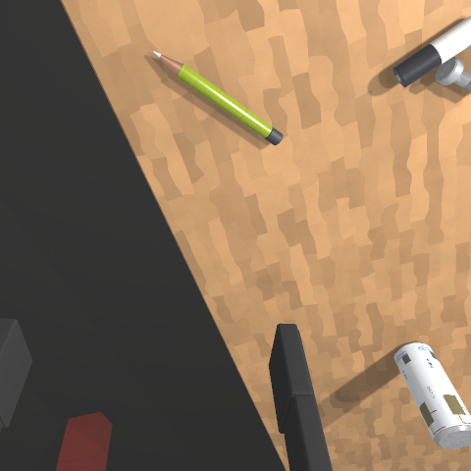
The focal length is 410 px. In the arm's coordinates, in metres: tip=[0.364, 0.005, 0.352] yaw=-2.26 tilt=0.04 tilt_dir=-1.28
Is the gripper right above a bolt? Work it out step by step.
Bolt: pixel (460, 78)
Going straight down, the gripper lands at: (174, 72)
Error right in the image ≈ 0.255 m
Error up in the image ≈ -0.003 m
Image right, in the arm's axes = (cos(yaw), sin(yaw)) = (cos(-2.26), sin(-2.26)) = (-0.636, -0.772)
Image up, in the arm's axes = (-sin(yaw), cos(yaw)) = (0.772, -0.636)
Move = error right * image right + error up * image up = 0.255 * (-0.636, -0.772) + (-0.003) * (0.772, -0.636) = (-0.164, -0.195) m
Target = tip + move = (0.364, 0.005) + (-0.164, -0.195) = (0.200, -0.190) m
Length of the move = sqrt((-0.164)^2 + (-0.195)^2) = 0.255 m
Lined up (within 0.02 m)? 0.255 >= 0.02, so no
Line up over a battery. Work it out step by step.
Battery: pixel (441, 50)
Going straight down, the gripper lands at: (174, 72)
Error right in the image ≈ 0.227 m
Error up in the image ≈ 0.020 m
Image right, in the arm's axes = (cos(yaw), sin(yaw)) = (cos(-2.26), sin(-2.26)) = (-0.636, -0.772)
Image up, in the arm's axes = (-sin(yaw), cos(yaw)) = (0.772, -0.636)
Move = error right * image right + error up * image up = 0.227 * (-0.636, -0.772) + 0.020 * (0.772, -0.636) = (-0.129, -0.188) m
Target = tip + move = (0.364, 0.005) + (-0.129, -0.188) = (0.235, -0.183) m
Length of the move = sqrt((-0.129)^2 + (-0.188)^2) = 0.228 m
Lined up before moving (within 0.02 m)? 0.228 >= 0.02, so no
